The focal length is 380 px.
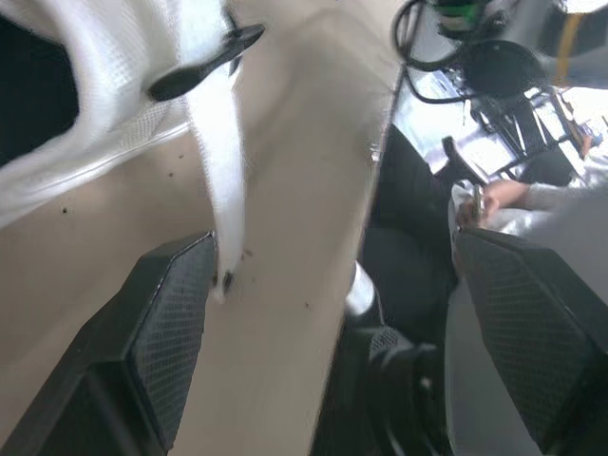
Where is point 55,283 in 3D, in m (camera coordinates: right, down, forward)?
(-0.073, 0.017, 0.107)

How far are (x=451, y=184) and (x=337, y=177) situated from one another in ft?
2.89

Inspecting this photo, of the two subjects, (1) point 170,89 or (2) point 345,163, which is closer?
(1) point 170,89

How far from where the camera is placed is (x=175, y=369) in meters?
0.07

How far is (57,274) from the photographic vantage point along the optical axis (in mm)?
108

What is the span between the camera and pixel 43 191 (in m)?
0.12

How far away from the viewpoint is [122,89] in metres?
0.09

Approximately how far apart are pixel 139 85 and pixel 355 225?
0.496 feet

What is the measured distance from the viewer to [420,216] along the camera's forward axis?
0.91 meters

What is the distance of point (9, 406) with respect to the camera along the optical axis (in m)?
0.09

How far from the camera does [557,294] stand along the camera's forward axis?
6.6 cm

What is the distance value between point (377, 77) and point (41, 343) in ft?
1.13

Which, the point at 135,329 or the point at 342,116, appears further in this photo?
the point at 342,116

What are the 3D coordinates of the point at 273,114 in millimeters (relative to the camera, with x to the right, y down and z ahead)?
(-20, -65, 217)

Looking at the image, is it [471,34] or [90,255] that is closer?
[90,255]

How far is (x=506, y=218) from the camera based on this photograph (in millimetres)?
923

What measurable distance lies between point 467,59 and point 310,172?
192mm
